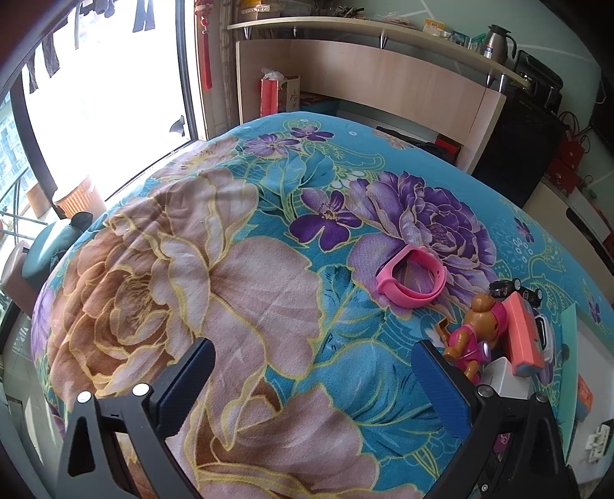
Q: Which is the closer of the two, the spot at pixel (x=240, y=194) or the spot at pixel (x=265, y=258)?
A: The spot at pixel (x=265, y=258)
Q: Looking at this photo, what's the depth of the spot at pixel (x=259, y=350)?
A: 0.144 meters
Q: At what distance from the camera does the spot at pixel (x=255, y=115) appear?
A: 1.137 meters
